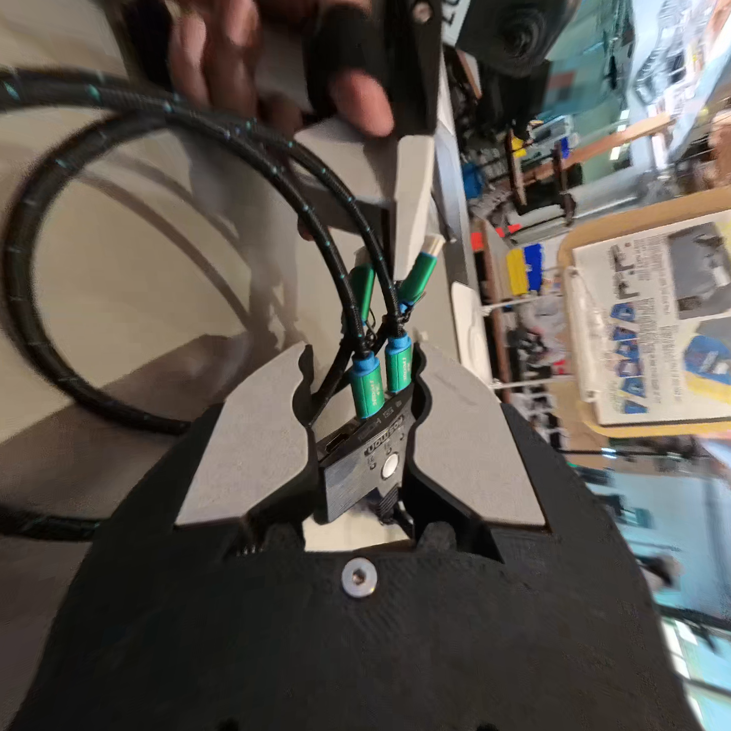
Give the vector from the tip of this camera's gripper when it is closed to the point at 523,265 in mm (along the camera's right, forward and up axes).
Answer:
(1012, 1815, 628)

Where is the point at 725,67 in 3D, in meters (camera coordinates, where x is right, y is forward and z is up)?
(3.745, 3.194, 3.103)

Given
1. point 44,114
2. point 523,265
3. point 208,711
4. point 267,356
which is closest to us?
point 208,711

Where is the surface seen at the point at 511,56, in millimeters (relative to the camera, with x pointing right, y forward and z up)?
(81, 171, 172)

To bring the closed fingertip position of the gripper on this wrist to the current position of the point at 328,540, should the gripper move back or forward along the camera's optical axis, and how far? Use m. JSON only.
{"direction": "forward", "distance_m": 0.060}

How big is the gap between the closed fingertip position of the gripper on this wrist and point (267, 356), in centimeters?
6.8

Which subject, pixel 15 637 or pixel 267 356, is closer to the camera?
pixel 15 637

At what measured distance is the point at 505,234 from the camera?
323.9cm

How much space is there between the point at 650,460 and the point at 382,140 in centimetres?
179.9

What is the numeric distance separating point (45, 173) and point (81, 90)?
1.35 inches

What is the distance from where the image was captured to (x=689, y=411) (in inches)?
17.49

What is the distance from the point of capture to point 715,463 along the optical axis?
4.50 m

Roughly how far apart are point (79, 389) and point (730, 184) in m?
7.30

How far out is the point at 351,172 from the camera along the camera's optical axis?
0.13 meters

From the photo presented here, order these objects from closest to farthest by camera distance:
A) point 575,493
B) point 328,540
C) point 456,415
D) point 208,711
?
point 208,711 < point 575,493 < point 456,415 < point 328,540

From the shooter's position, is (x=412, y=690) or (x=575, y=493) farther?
(x=575, y=493)

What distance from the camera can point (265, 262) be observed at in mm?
190

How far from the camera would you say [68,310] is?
0.11 meters

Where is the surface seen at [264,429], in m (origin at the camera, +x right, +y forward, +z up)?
(-0.028, 0.083, -0.017)

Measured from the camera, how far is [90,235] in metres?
0.12

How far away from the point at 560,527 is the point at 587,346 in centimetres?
52.1

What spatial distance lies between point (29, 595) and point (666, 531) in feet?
24.20

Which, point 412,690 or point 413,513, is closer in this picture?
point 412,690

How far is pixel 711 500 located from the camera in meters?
4.67

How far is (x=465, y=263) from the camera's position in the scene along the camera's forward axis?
1.860 feet

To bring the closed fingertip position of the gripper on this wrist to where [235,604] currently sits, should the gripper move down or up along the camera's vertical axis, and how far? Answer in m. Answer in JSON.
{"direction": "down", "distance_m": 0.045}

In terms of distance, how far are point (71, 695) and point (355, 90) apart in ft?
0.54
